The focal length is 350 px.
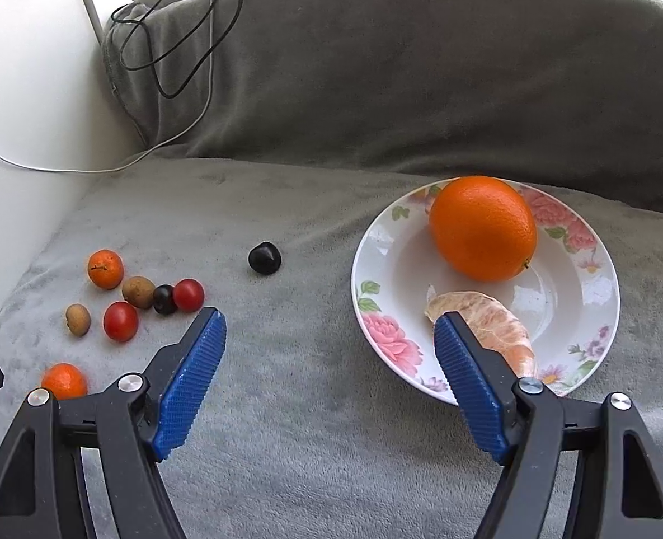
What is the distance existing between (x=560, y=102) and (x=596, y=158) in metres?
0.068

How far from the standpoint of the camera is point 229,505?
15.8cm

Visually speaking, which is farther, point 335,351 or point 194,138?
point 194,138

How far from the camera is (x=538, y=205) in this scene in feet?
0.742

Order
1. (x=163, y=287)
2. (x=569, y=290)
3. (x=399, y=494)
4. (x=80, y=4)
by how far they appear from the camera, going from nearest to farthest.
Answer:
(x=399, y=494) < (x=569, y=290) < (x=163, y=287) < (x=80, y=4)

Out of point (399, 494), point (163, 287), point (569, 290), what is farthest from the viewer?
point (163, 287)

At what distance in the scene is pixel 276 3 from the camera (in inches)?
9.47

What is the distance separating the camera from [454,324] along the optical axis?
102mm

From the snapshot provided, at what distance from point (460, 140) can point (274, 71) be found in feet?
0.640

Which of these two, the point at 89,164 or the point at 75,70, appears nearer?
the point at 75,70

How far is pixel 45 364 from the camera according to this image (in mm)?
230

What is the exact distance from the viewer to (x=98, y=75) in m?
0.353

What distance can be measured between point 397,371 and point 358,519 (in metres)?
0.086

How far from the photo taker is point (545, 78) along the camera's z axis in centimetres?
21.1

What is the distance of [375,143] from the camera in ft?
1.091

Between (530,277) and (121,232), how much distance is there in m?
0.392

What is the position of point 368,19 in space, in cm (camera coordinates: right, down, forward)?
(3.2, -20.6, 23.0)

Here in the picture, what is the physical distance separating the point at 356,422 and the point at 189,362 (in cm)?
12.9

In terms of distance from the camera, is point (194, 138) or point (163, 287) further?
point (194, 138)

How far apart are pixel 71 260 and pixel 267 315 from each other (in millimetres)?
267

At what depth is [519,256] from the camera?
0.185 m

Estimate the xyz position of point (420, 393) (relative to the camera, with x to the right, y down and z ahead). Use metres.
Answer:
(0.052, 0.074, 0.189)

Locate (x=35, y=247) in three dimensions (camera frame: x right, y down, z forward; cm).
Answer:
(-39.5, -1.4, 33.5)
